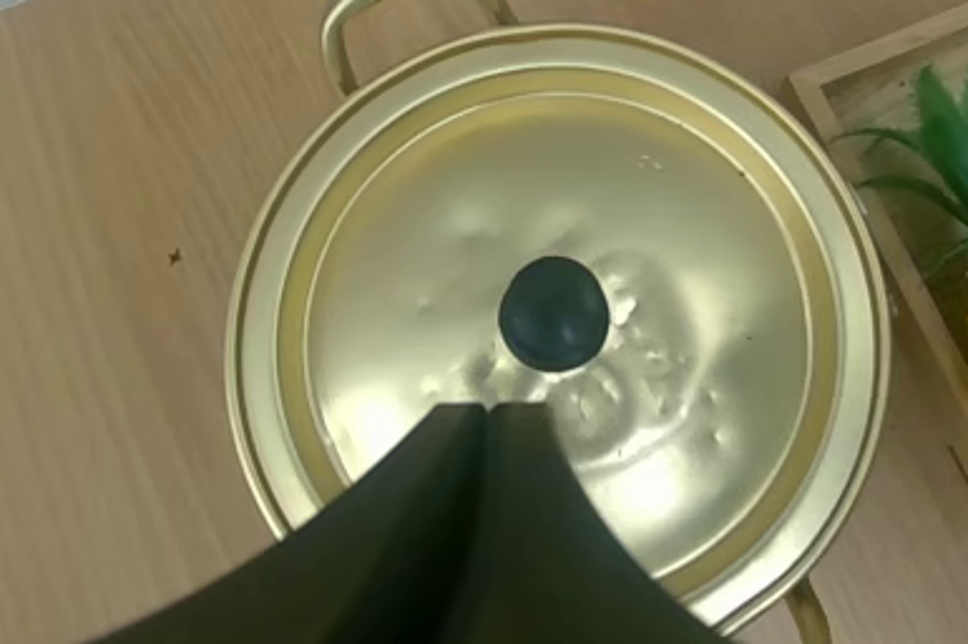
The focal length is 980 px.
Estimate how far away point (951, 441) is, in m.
0.31
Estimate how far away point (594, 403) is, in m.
0.25
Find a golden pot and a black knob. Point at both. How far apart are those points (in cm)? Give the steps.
Golden pot: pixel (710, 383), depth ≈ 24.9 cm
Black knob: pixel (554, 308), depth ≈ 22.8 cm
Gap across the image ≈ 4.4 cm
Depth gap = 24.9 - 22.8 = 2.1 cm
Total distance = sqrt(gap across the image^2 + depth gap^2) = sqrt(4.4^2 + 2.1^2) = 4.9 cm
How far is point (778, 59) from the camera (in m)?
0.36
